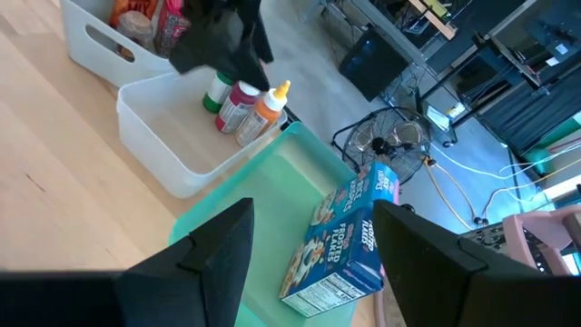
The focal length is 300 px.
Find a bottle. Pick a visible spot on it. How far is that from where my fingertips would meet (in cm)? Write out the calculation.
Where the fingertips would meet: at (318, 211), depth ≈ 10.9 cm
Bottle: at (267, 112), depth ≈ 37.9 cm
Ahead = object depth - fingertip depth = 37.9 - 10.9 = 27.0 cm
Right of the fingertips ≈ -3.9 cm
Down from the fingertips ≈ -8.2 cm
Distance = sqrt(ahead^2 + right^2 + down^2) = sqrt(27.0^2 + (-3.9)^2 + (-8.2)^2) = 28.5 cm
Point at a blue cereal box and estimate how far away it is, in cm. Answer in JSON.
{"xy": [333, 275], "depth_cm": 26.6}
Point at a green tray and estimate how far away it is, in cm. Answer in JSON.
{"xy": [295, 172], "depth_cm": 45.9}
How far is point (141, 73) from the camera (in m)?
0.342
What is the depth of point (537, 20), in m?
2.398
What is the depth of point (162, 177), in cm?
31.7
